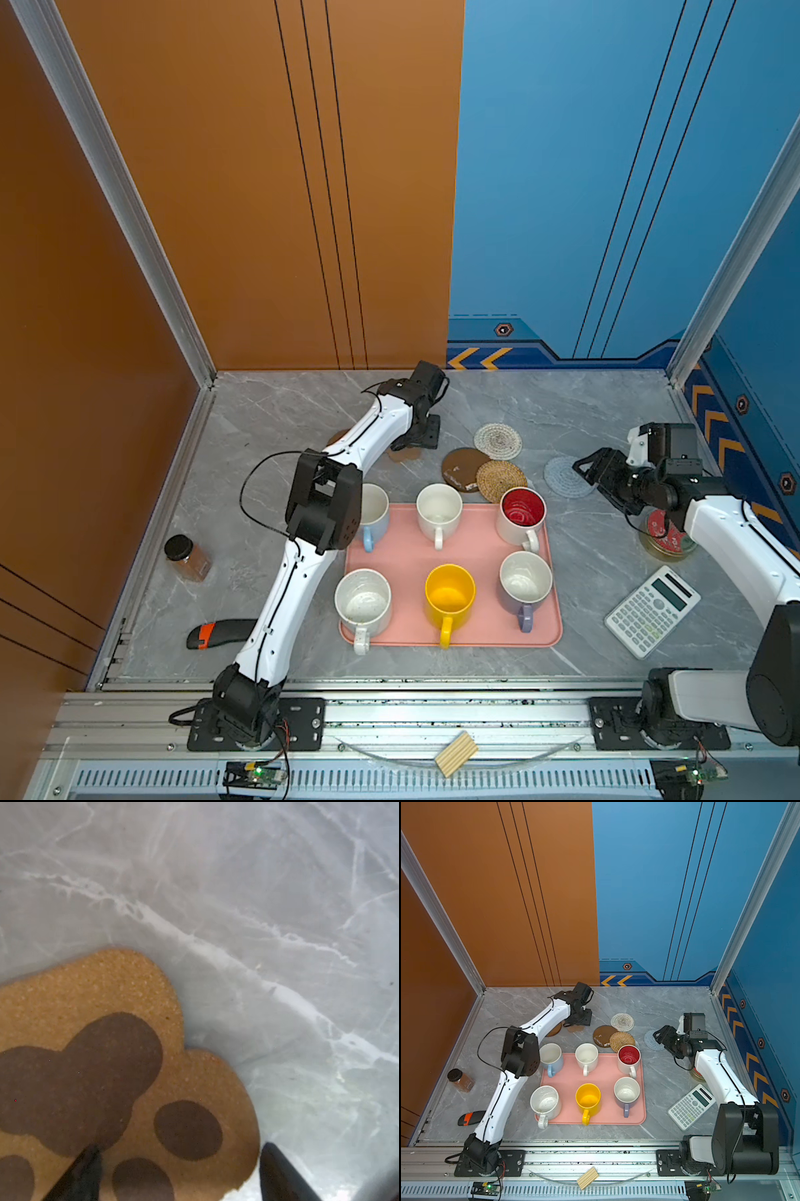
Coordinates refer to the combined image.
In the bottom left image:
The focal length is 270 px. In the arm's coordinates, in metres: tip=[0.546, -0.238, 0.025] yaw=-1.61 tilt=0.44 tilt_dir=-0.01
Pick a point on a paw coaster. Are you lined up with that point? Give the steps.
Paw coaster: at (63, 1020)
Where the gripper would land: (178, 1158)
Offset right in the image: about -0.042 m
Offset up in the image: about 0.045 m
Image right, in the arm's axes = (cos(yaw), sin(yaw)) = (cos(-1.61), sin(-1.61)) = (-0.039, -0.999)
Image up, in the arm's axes = (-sin(yaw), cos(yaw)) = (0.999, -0.039)
Move = offset right * image right + offset up * image up = -0.042 * (-0.039, -0.999) + 0.045 * (0.999, -0.039) = (0.047, 0.040) m
Goal = tip + move = (0.546, -0.238) + (0.047, 0.040) = (0.593, -0.198) m
Distance to move = sqrt(0.047^2 + 0.040^2) = 0.062 m
Lined up (within 0.02 m)? 0.062 >= 0.02, so no
